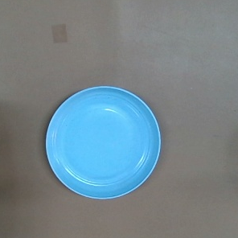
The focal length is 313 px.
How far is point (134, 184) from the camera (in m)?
0.555
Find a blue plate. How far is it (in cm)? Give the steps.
Position in the image: (103, 143)
Opposite edges: (46, 142), (161, 142)
Span in pixels = 161 - 46 = 115 px
Real span: about 19.9 cm
Depth = focal length * real span / span in pixels = 313 * 19.9 / 115 = 54.2 cm
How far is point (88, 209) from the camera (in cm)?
58.0
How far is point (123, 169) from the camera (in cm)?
55.9
